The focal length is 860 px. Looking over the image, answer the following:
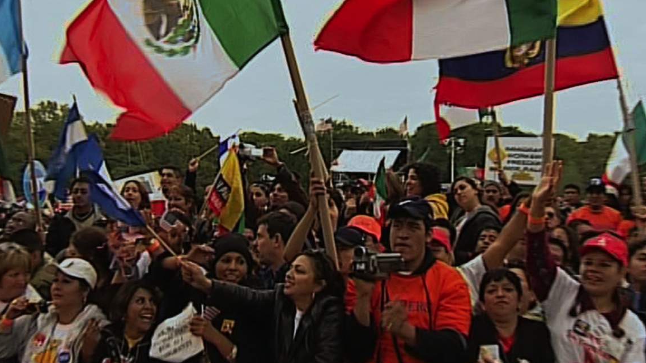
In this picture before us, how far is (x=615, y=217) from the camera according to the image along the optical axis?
8.35 m

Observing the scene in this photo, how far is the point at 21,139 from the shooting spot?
66.1 ft

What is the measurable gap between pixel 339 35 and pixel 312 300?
1.74 metres

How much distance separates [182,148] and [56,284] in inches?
1355

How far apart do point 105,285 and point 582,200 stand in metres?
7.55

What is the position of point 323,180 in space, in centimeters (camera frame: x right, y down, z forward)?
(0, -1, 453)

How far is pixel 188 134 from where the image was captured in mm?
37305

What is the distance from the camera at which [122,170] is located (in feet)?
102

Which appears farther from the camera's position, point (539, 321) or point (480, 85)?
point (480, 85)

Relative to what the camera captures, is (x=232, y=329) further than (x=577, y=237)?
No

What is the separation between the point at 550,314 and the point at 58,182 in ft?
19.8

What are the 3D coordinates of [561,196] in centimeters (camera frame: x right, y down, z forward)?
(306, 19, 1127)

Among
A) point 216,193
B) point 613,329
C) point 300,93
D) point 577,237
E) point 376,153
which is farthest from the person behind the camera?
point 376,153

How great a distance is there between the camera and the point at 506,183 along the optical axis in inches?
492

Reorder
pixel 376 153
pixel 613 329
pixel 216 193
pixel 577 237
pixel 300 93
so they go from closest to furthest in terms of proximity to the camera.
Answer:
pixel 613 329, pixel 300 93, pixel 577 237, pixel 216 193, pixel 376 153

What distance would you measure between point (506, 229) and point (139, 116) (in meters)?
2.14

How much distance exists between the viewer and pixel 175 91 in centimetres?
488

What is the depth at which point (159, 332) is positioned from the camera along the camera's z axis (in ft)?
13.2

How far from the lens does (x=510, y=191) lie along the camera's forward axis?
1193 centimetres

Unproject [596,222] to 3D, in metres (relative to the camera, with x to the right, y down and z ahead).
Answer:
(2.57, 0.39, 8.24)

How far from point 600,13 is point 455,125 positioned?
349cm

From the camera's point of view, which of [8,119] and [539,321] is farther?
[8,119]

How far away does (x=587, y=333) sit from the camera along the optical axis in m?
3.91
